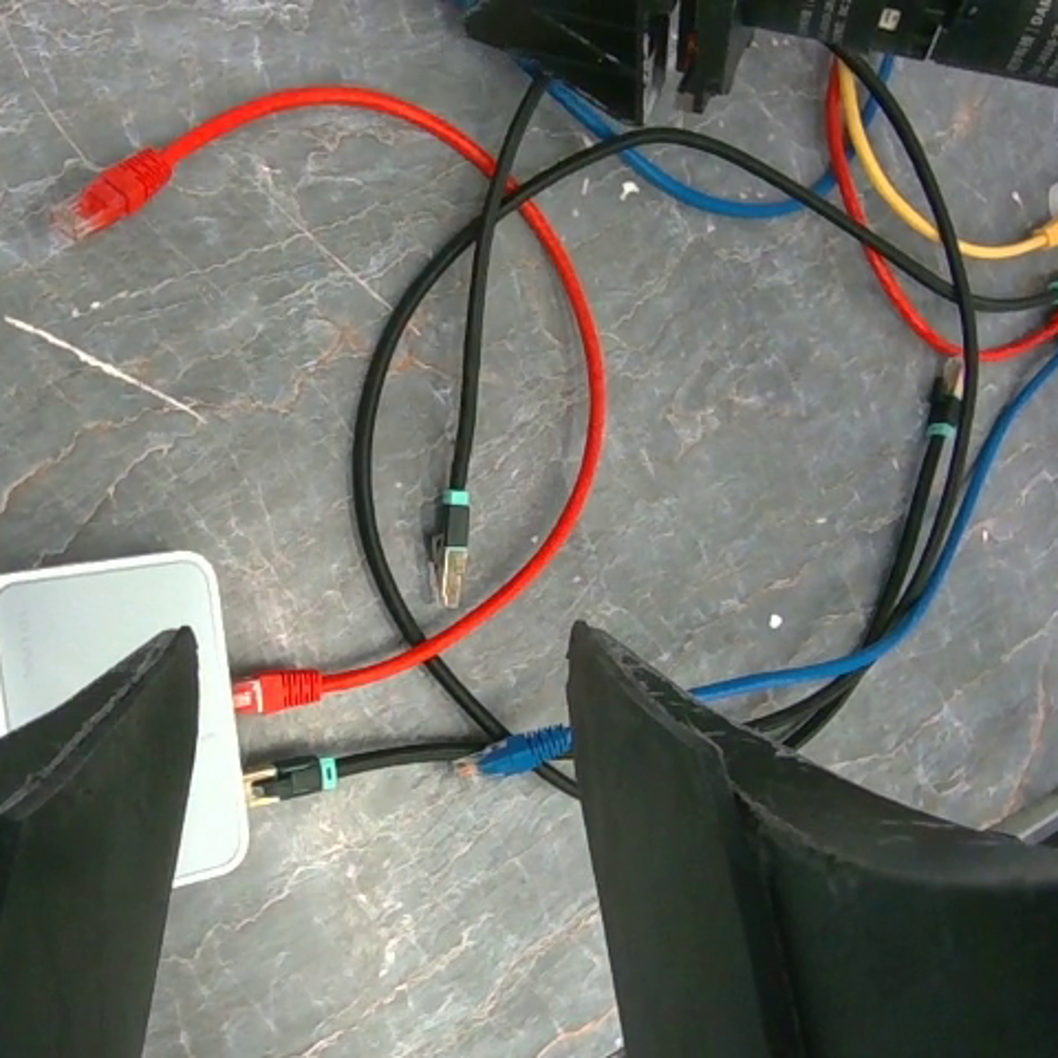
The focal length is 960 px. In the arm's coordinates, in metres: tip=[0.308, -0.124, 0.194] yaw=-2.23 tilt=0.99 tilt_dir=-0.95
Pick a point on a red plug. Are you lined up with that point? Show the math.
Red plug: pixel (131, 181)
Spot straight below the gripper: (164, 615)
Gap right in the image ≈ -0.016 m
Gap up in the image ≈ 0.135 m
Image right, in the arm's axes = (cos(yaw), sin(yaw)) = (cos(-2.23), sin(-2.23)) = (-0.612, -0.790)
Image up, in the arm's axes = (-sin(yaw), cos(yaw)) = (0.790, -0.612)
Move = gap right * image right + gap up * image up = -0.016 * (-0.612, -0.790) + 0.135 * (0.790, -0.612) = (0.116, -0.070) m
Goal = tip + move = (0.308, -0.124) + (0.116, -0.070) = (0.424, -0.194) m
Distance to move = sqrt(0.116^2 + (-0.070)^2) = 0.135 m
Lined up (within 0.02 m)? 0.135 >= 0.02, so no
